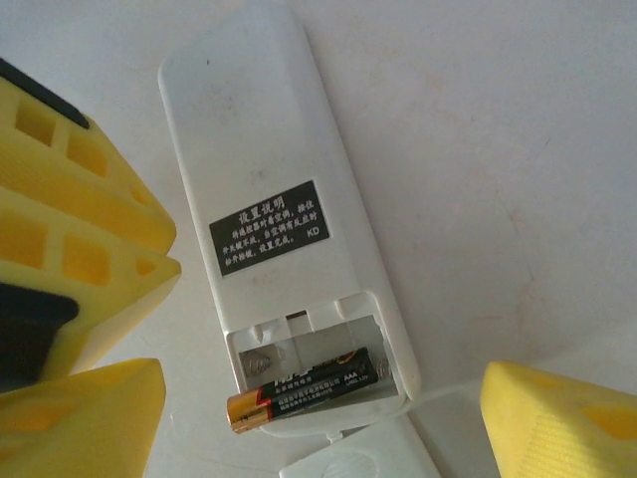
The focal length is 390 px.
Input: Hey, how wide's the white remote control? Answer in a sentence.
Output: Measured across, the white remote control comes to 5.3 centimetres.
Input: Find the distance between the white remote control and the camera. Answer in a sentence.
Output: The white remote control has a depth from the camera of 11.8 centimetres.
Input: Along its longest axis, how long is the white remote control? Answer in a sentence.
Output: End to end, the white remote control spans about 13.2 centimetres.
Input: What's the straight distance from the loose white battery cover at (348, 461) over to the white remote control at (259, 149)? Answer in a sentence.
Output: The white remote control lies at a distance from the loose white battery cover of about 9.8 centimetres.
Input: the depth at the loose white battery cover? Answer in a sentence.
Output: From the lens, the loose white battery cover is about 11.8 centimetres away.
